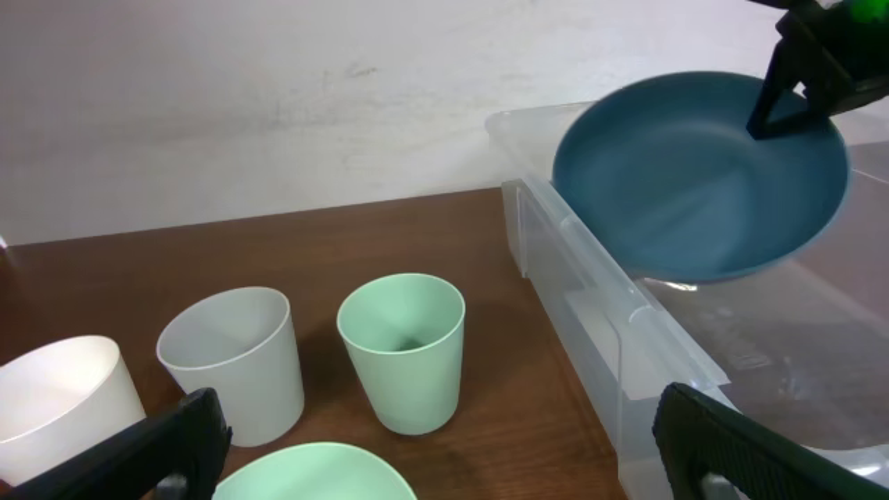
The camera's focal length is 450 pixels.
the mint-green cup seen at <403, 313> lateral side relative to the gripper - Left.
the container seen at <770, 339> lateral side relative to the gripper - Right.
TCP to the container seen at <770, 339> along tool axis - 7.8 inches.
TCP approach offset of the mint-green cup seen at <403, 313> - 7.6 inches.
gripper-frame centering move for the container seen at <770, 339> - Right 9.4 inches, then down 5.2 inches.
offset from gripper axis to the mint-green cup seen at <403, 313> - Left 1.2 inches, then down 4.1 inches.
